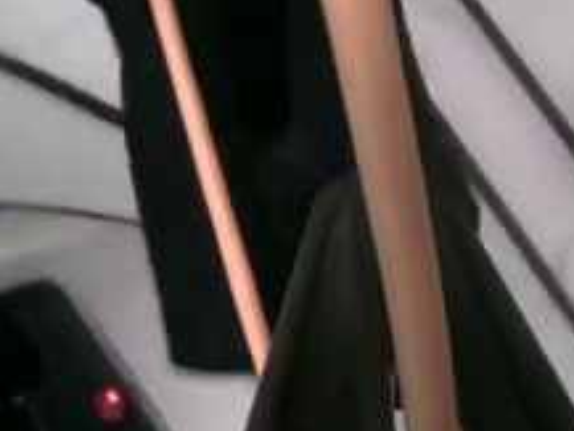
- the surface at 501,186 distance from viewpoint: 113.4 cm.
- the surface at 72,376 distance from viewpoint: 78.3 cm.
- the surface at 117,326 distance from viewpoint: 79.6 cm.
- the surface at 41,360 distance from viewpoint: 79.1 cm.
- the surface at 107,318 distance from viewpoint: 79.8 cm.
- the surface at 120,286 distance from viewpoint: 80.8 cm.
